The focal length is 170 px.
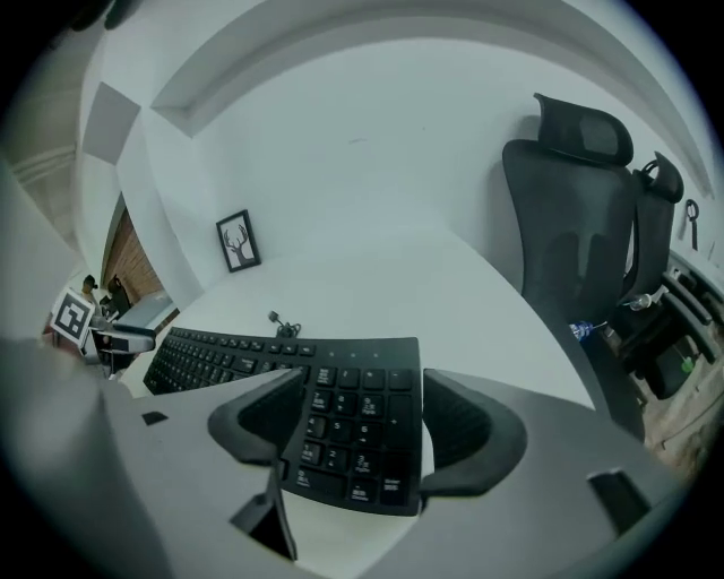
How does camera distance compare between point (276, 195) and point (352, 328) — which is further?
point (276, 195)

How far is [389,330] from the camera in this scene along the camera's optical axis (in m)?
0.196

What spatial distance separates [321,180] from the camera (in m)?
0.430

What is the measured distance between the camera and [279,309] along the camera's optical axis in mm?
284

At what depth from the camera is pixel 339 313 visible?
0.790 ft

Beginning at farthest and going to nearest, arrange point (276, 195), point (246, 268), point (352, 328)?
1. point (246, 268)
2. point (276, 195)
3. point (352, 328)

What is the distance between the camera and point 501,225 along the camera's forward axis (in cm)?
41.8

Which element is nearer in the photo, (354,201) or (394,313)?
(394,313)

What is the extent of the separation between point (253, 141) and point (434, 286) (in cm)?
62.9

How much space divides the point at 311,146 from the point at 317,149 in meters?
0.020

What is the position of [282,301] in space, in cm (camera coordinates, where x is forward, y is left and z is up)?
(30.4, 15.0, -3.0)

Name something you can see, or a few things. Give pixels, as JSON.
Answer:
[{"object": "dark chair", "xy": [577, 226]}]

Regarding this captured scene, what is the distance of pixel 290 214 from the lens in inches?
19.28

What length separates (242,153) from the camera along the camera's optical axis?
0.391 metres

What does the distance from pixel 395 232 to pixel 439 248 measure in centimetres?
16.6

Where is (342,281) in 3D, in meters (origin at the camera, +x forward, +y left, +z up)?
(0.322, 0.037, 0.009)

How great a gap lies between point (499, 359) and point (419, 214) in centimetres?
41.9

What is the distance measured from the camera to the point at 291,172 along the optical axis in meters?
0.423
